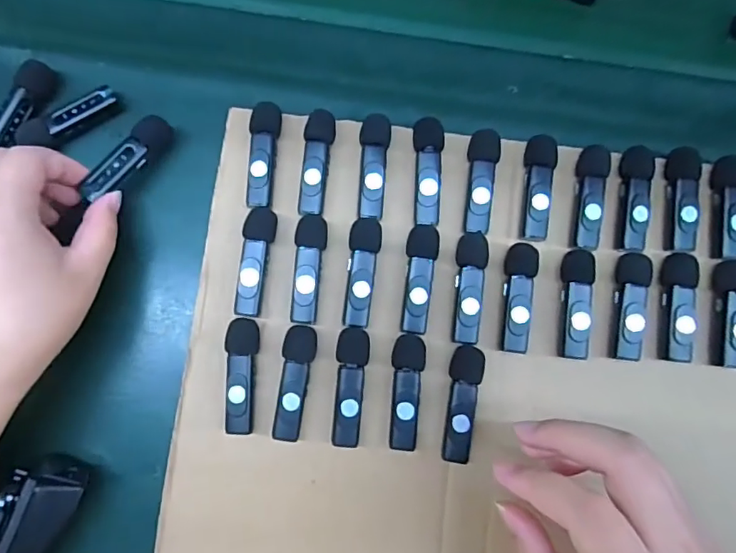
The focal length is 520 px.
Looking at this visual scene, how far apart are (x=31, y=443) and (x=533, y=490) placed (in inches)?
10.44

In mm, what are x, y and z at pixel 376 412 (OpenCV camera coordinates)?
(5, 80, 312)

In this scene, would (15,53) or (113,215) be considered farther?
(15,53)

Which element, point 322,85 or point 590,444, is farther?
point 322,85

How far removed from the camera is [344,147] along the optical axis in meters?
0.33

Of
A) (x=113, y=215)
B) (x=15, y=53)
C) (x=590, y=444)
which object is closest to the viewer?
(x=590, y=444)

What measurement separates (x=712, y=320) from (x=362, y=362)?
21.7 centimetres

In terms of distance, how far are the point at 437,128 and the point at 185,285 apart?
0.18m

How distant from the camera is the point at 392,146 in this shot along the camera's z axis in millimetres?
327

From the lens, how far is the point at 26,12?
320mm

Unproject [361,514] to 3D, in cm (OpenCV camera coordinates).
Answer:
(-0.5, 13.8, 30.8)

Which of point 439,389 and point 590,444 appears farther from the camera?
point 439,389

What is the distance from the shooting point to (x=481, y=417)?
0.32m

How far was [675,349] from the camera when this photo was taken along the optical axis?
1.060ft

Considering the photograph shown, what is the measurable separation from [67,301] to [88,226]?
0.142 ft

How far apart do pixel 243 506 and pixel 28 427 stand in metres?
0.13

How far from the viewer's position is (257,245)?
303mm

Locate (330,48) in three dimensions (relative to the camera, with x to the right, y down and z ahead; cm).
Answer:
(-2.5, -15.1, 33.7)

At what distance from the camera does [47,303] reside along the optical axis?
9.60 inches

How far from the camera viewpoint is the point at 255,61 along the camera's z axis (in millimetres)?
334

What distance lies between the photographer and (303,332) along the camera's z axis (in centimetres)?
30.3

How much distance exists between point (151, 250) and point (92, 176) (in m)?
0.06

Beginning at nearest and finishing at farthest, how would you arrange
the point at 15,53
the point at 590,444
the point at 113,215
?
the point at 590,444, the point at 113,215, the point at 15,53
